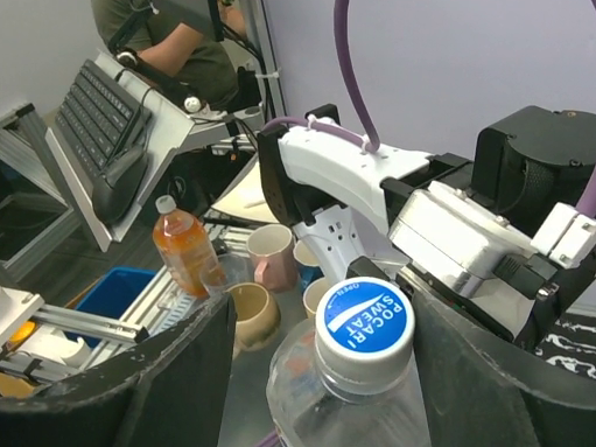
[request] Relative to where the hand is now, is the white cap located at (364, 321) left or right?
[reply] Right!
